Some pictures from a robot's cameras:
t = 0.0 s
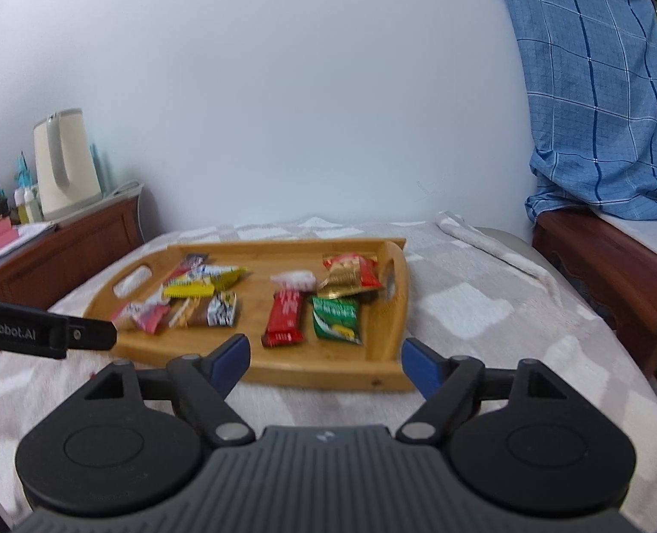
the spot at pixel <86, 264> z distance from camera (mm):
555
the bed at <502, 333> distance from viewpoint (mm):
265
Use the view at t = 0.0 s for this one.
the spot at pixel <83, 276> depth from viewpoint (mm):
546
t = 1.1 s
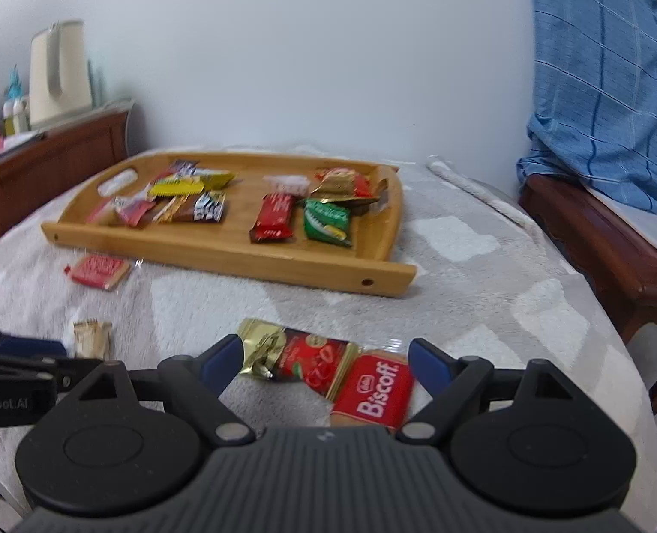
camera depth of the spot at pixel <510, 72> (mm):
491
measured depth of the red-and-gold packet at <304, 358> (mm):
170
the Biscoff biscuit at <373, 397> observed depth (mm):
152
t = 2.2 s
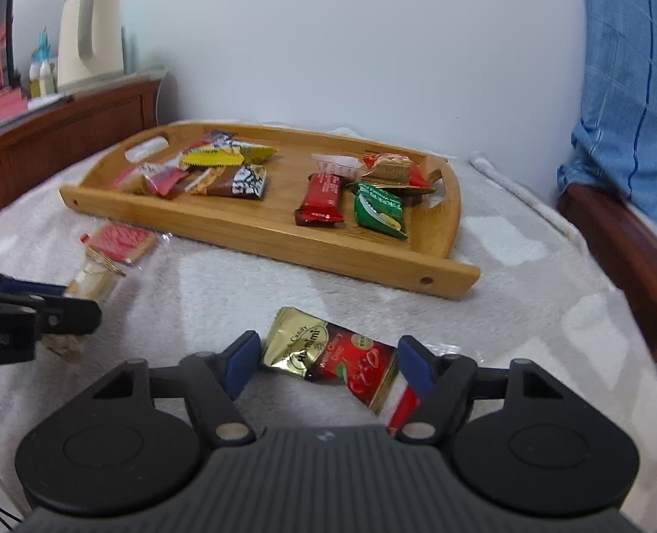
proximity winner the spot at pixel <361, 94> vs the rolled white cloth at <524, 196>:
rolled white cloth at <524, 196>
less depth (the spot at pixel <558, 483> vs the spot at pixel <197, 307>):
spot at pixel <558, 483>
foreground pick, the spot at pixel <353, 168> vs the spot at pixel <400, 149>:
spot at pixel <353, 168>
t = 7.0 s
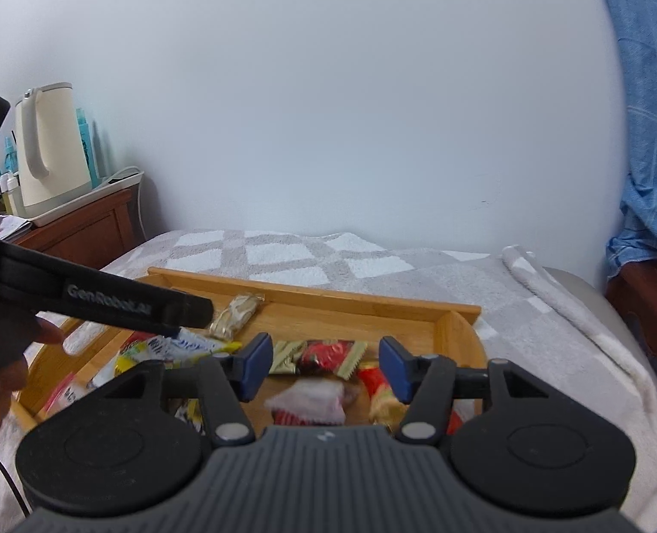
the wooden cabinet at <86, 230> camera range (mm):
483
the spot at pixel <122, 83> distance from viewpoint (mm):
538
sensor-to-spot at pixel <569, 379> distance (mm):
208
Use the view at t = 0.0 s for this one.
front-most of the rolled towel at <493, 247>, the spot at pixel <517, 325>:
spot at pixel <517, 325>
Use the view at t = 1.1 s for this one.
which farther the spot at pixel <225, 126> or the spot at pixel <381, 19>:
spot at pixel <225, 126>
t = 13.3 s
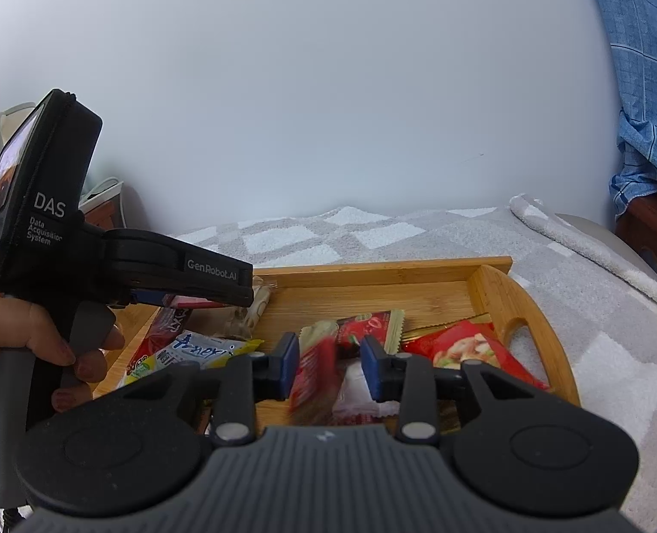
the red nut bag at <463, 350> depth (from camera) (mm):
145
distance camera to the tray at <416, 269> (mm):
257
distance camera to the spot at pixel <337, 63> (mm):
404
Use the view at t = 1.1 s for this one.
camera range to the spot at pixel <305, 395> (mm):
164
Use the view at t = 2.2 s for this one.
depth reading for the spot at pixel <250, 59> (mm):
588
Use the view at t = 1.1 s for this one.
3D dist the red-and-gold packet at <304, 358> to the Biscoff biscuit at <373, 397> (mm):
43
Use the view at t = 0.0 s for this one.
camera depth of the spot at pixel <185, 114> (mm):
652
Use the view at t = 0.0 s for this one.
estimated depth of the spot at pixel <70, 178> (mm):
499
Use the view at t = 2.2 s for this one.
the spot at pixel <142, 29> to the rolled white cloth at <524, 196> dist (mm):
965
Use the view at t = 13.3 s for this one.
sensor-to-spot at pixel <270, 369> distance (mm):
97
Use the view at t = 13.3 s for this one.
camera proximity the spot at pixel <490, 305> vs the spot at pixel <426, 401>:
spot at pixel <426, 401>
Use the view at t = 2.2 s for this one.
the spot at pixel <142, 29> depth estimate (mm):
570
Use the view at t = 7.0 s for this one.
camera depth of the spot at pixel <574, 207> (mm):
410
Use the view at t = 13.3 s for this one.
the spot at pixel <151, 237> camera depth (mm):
124
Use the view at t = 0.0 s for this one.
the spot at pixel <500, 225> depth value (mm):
635
